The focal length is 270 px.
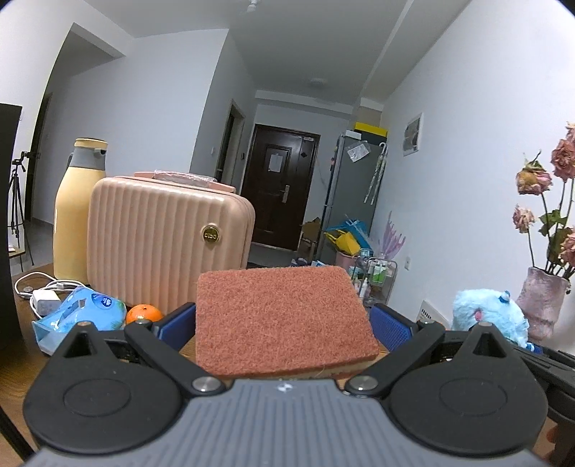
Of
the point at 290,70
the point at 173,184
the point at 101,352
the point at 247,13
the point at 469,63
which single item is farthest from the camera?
the point at 290,70

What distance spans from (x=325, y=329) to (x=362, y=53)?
3.092 m

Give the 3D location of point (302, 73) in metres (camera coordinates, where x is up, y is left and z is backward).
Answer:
(2.290, -0.223, -3.193)

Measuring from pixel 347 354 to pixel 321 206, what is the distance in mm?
4687

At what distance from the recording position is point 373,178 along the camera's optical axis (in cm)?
284.4

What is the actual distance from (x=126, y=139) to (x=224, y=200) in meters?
2.856

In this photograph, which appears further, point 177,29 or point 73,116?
point 73,116

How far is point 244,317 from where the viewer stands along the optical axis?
0.129 meters

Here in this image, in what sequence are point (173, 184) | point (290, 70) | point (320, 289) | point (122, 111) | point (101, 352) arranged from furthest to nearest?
point (290, 70) > point (122, 111) > point (173, 184) > point (320, 289) > point (101, 352)

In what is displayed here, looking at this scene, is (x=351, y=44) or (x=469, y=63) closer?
(x=469, y=63)

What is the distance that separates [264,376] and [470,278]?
1233mm

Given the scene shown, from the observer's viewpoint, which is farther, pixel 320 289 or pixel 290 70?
pixel 290 70

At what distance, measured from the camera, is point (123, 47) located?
217.2 centimetres

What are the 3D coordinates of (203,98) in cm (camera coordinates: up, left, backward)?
(143.0, 83.4, -235.8)

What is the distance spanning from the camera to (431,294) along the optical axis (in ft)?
4.387

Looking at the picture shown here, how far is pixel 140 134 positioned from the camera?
2.433 metres

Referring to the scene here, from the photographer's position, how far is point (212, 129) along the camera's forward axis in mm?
2783

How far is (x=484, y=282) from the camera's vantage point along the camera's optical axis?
888 millimetres

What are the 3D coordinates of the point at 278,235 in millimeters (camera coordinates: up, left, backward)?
(85, 142, -4852)

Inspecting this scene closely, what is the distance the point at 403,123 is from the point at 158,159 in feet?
8.193

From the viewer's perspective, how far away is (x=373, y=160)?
281.3cm

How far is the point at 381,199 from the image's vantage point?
8.958 ft

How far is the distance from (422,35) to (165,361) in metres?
2.517
